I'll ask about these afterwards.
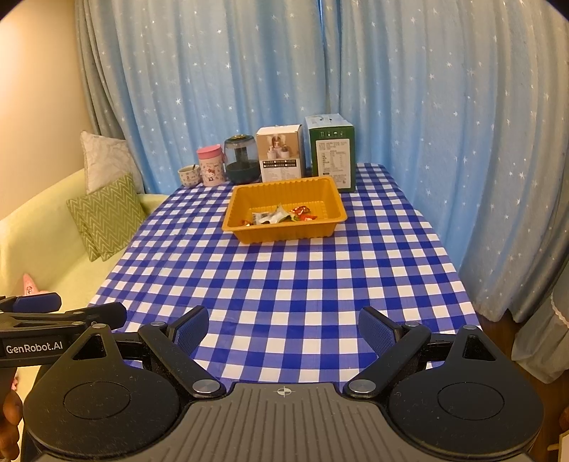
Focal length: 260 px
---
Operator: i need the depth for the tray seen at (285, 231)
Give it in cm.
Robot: approx. 59.1 centimeters
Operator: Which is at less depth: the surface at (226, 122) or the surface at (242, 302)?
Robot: the surface at (242, 302)
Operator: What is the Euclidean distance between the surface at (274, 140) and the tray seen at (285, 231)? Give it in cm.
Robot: approx. 35.3 centimeters
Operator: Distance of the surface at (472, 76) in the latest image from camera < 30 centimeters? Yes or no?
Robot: no
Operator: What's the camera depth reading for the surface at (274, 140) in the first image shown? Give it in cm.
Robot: approx. 78.2 centimeters
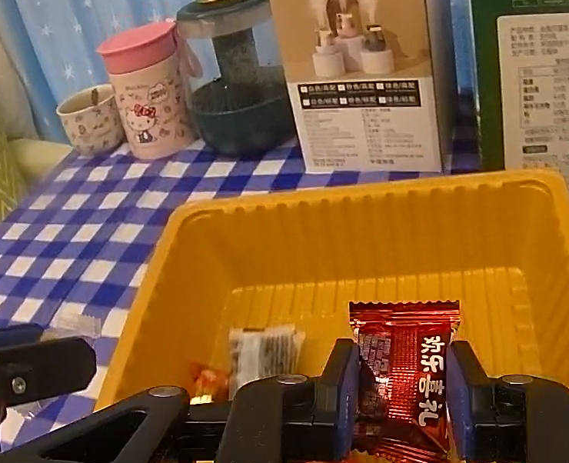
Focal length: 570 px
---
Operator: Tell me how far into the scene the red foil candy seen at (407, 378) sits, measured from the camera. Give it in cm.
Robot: approx. 13.5 centimeters
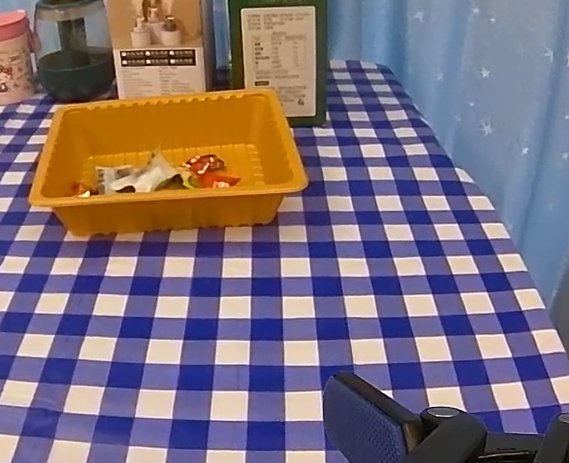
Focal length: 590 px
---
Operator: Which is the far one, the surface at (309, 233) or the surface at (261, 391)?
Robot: the surface at (309, 233)
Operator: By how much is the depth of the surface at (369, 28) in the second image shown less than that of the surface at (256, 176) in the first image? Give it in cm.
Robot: 48.2 centimeters
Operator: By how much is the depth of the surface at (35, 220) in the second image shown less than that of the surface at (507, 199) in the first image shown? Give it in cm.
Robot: 18.2 centimeters
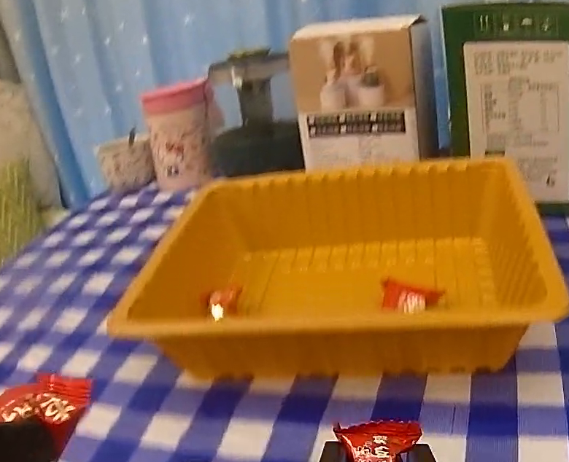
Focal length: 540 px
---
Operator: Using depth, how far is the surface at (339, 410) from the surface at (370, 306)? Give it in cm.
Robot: approx. 10.2 centimeters
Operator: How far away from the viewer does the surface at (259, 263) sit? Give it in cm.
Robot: approx. 47.9 centimeters
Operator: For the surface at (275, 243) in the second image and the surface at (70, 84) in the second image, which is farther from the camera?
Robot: the surface at (70, 84) in the second image
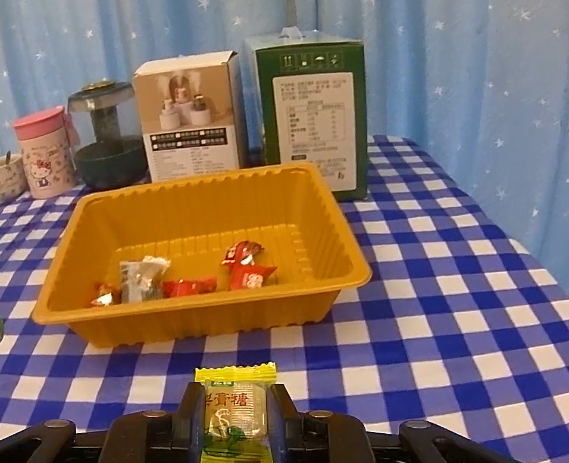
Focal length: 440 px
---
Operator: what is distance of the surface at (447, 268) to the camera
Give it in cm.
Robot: approx. 44.0 centimeters
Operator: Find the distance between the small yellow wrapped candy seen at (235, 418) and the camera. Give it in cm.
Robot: approx. 12.6 centimeters
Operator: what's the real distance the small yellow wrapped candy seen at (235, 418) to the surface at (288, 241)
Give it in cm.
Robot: approx. 36.5 centimeters
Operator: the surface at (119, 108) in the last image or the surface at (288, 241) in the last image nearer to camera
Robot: the surface at (288, 241) in the last image
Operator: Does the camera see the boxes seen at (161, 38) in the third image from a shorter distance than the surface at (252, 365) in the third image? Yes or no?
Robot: no
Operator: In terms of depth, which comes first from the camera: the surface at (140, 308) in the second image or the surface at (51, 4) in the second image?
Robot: the surface at (140, 308) in the second image
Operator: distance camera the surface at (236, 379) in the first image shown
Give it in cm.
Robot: approx. 34.6 centimeters
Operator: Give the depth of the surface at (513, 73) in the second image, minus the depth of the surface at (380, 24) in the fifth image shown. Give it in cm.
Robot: -35.9 centimeters
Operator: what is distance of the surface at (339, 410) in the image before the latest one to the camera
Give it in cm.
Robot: approx. 30.5 centimeters
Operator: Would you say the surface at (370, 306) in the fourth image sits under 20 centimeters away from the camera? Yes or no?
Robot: no
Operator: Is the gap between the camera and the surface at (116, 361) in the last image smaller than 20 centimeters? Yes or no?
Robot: no
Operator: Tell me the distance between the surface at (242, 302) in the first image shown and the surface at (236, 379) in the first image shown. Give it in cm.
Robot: approx. 15.7 centimeters
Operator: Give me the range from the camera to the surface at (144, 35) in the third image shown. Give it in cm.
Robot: approx. 80.0 centimeters
